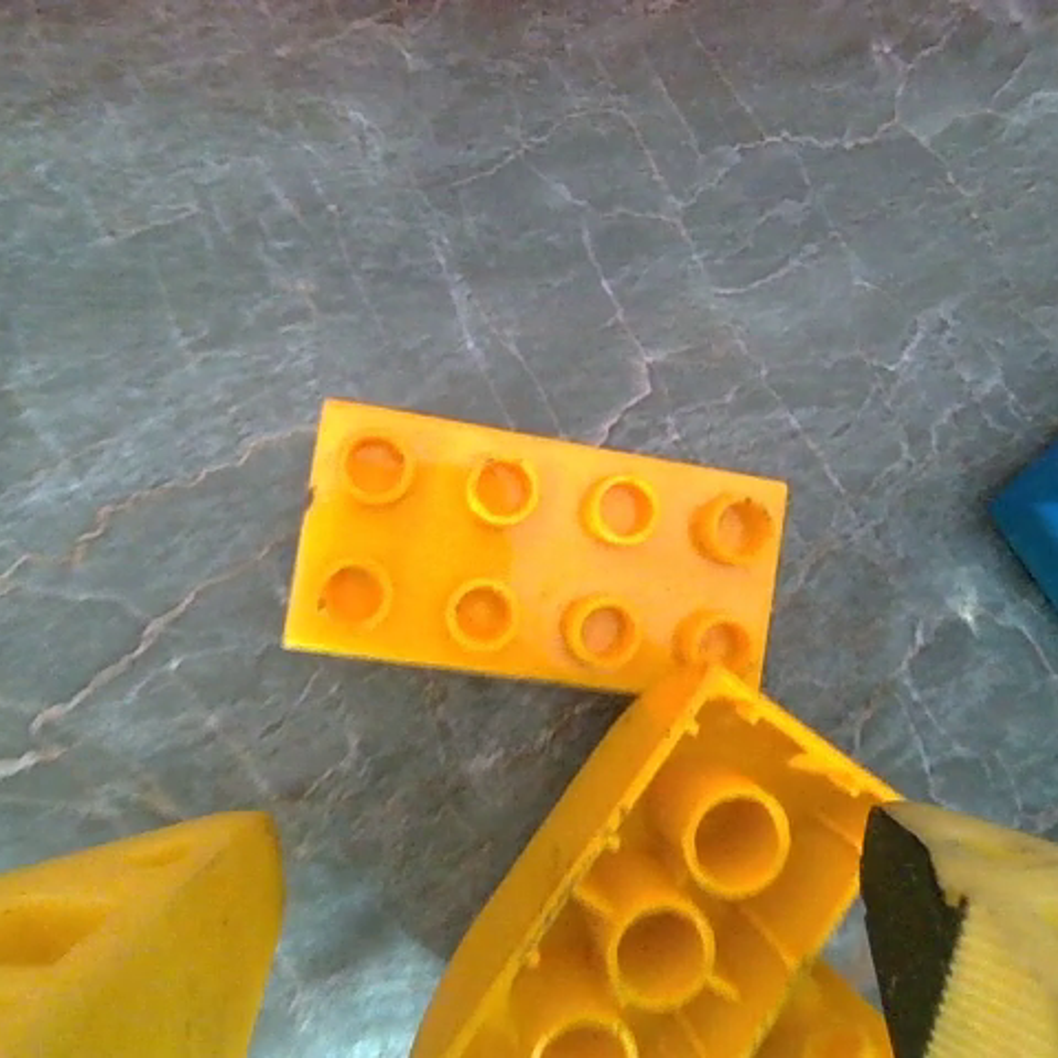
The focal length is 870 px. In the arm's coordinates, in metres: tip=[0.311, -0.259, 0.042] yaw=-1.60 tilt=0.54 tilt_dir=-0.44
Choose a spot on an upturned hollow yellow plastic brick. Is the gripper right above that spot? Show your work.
Upturned hollow yellow plastic brick: at (679, 893)
Where the gripper would land: (535, 811)
Offset right in the image ≈ 0.015 m
Offset up in the image ≈ -0.010 m
Image right, in the arm's axes = (cos(yaw), sin(yaw)) = (cos(-1.60), sin(-1.60)) = (-0.029, -1.000)
Image up, in the arm's axes = (-sin(yaw), cos(yaw)) = (1.000, -0.029)
Move = offset right · image right + offset up · image up = 0.015 · (-0.029, -1.000) + (-0.010) · (1.000, -0.029) = (-0.010, -0.015) m
New position = tip + move = (0.311, -0.259) + (-0.010, -0.015) = (0.301, -0.274) m
Distance to move = √((-0.010)² + (-0.015)²) = 0.018 m
Lined up (within 0.02 m)? 0.018 < 0.02, so yes
